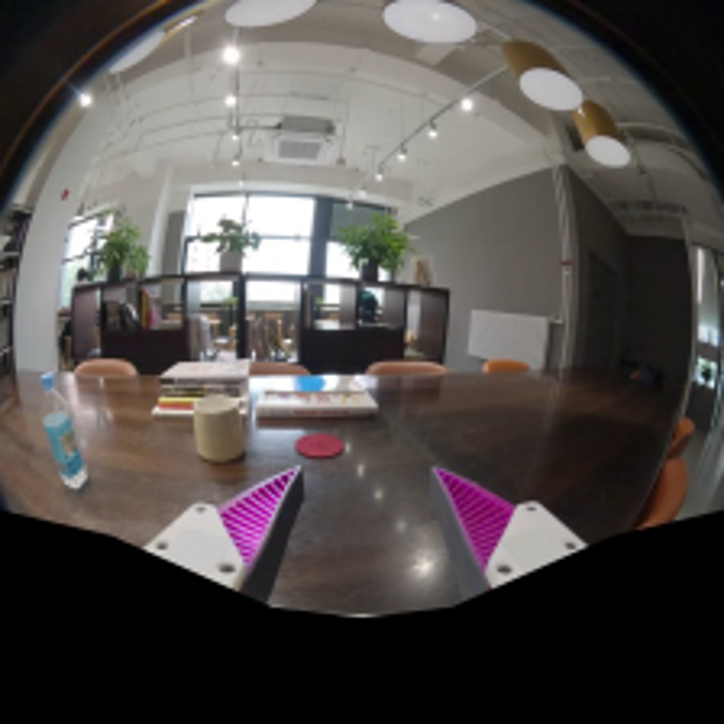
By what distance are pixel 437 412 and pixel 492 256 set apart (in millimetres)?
3877

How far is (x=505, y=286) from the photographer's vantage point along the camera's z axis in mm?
3513

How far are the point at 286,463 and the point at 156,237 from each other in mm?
6171

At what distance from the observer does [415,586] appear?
20.5 centimetres

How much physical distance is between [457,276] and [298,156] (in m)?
3.232

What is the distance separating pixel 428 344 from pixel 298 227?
4.822 m

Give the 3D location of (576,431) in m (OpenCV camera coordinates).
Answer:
(0.550, 0.181, 0.552)

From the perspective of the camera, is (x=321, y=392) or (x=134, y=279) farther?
(x=134, y=279)

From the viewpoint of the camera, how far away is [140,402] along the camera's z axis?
56.9 centimetres

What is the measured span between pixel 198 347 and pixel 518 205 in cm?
413.3

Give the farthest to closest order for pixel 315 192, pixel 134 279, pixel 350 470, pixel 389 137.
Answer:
1. pixel 315 192
2. pixel 389 137
3. pixel 134 279
4. pixel 350 470

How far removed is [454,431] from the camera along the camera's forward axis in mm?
588

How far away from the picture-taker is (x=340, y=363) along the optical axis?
73.72 inches

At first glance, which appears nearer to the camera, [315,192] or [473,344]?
[473,344]

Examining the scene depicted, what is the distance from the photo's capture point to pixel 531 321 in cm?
300.3

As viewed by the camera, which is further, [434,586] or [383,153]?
[383,153]

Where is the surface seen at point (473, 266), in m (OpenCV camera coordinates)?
(1.792, -1.533, 4.170)

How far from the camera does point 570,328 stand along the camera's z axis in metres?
2.477

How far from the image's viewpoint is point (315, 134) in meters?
2.508

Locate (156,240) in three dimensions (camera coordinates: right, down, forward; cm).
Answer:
(-424.7, -247.6, 421.8)

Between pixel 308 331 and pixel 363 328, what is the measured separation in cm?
37.2

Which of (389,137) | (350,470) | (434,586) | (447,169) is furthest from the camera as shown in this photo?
(447,169)

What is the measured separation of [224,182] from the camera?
14.683 ft
